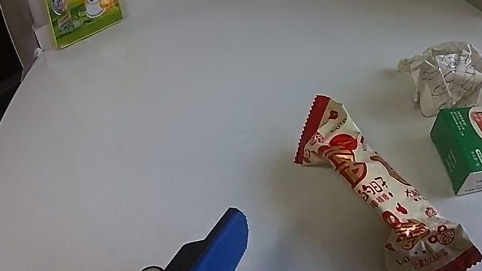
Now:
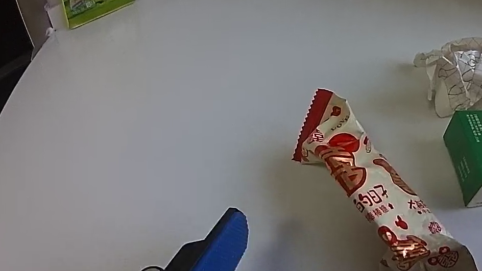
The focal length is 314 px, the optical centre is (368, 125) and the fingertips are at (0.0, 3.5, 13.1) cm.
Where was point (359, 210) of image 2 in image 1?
[363, 199]
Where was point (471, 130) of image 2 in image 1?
[455, 126]
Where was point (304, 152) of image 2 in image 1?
[306, 153]
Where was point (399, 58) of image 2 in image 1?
[384, 64]
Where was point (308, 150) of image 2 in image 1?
[311, 151]
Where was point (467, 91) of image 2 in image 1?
[449, 91]
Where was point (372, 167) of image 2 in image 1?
[370, 162]
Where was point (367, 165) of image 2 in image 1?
[366, 160]
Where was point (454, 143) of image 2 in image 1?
[441, 139]
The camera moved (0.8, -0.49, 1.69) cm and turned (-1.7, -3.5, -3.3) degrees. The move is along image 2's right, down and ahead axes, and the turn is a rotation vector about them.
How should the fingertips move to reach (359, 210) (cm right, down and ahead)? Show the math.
Same point in image 1: (363, 199)
Lens distortion: small
Without the rotation = (363, 199) rotated by (1.7, 3.5, 3.3) degrees = (378, 189)
Disparity in y = 189 - 210 = -21 px
Pixels from centre = 189 - 125 = 64 px
Depth = (focal length · move down - pixels from centre · move ahead) / disparity = (314 · (-0.49) - 64 · 1.69) / (-21) = (-153.86 - 108.16) / (-21) = -262.02 / (-21) = 12.5 cm
Right of the camera = (x - centre x) · depth / focal length = (359 - 368) · 12.5 / 314 = -0.4 cm
Down from the camera = (y - centre y) · depth / focal length = (210 - 125) · 12.5 / 314 = 3.4 cm
Offset = (right, down, depth) - fingertips = (-0.4, 3.4, 12.5) - (0.0, 3.5, 13.1) = (-0.4, -0.1, -0.6) cm
Would the fingertips close on that exact spot? yes
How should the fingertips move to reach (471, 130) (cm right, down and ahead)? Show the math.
Same point in image 1: (455, 126)
Lens distortion: small
Without the rotation = (455, 126) rotated by (1.7, 3.5, 3.3) degrees = (476, 122)
Disparity in y = 122 - 130 = -8 px, too small to triangulate
Estimated depth ≈ 16.7 cm
Right of the camera ≈ 5.7 cm
Down from the camera ≈ 0.3 cm
Offset = (right, down, depth) - fingertips = (5.7, 0.3, 16.7) - (0.0, 3.5, 13.1) = (5.7, -3.2, 3.6) cm
Would the fingertips close on that exact spot? no
